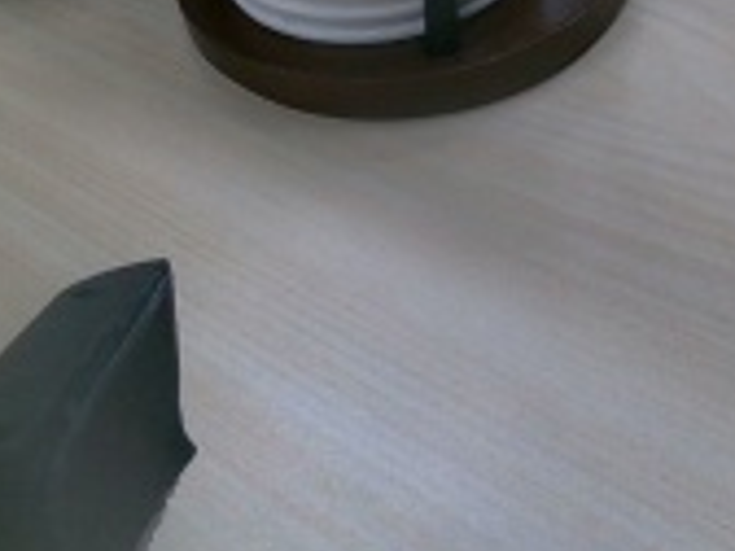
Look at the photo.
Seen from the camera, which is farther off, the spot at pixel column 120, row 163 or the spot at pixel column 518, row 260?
spot at pixel column 120, row 163

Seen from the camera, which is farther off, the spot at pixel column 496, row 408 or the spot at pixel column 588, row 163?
spot at pixel column 588, row 163

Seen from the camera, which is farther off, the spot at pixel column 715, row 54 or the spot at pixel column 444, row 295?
spot at pixel column 715, row 54

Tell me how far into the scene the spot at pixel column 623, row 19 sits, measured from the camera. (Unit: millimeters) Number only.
204

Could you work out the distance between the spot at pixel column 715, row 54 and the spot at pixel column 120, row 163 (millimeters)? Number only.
125

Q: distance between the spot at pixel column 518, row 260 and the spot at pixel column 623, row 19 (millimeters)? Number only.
70

